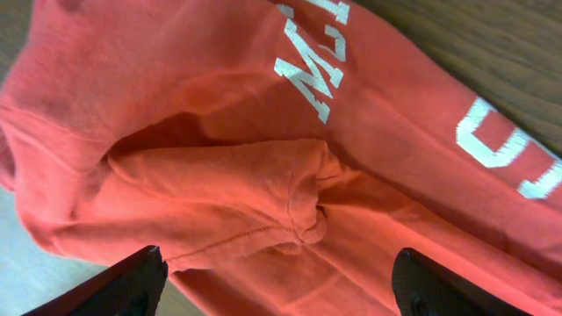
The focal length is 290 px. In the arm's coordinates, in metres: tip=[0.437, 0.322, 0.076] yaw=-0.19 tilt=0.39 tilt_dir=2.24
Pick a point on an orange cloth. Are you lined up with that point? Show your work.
Orange cloth: pixel (182, 102)
Spot straight below the gripper: (305, 214)
Error right in the image ≈ -0.071 m
Error up in the image ≈ 0.053 m
Image right, in the arm's axes = (cos(yaw), sin(yaw)) = (cos(-0.19), sin(-0.19)) = (0.982, -0.189)
Image up, in the arm's axes = (-sin(yaw), cos(yaw)) = (0.189, 0.982)
Move = error right × image right + error up × image up = -0.071 × (0.982, -0.189) + 0.053 × (0.189, 0.982) = (-0.060, 0.065) m
New position = tip + move = (0.437, 0.322) + (-0.060, 0.065) = (0.377, 0.387) m
Length of the move = √((-0.060)² + 0.065²) = 0.088 m
Lined up (within 0.02 m)? 0.088 ≥ 0.02, so no
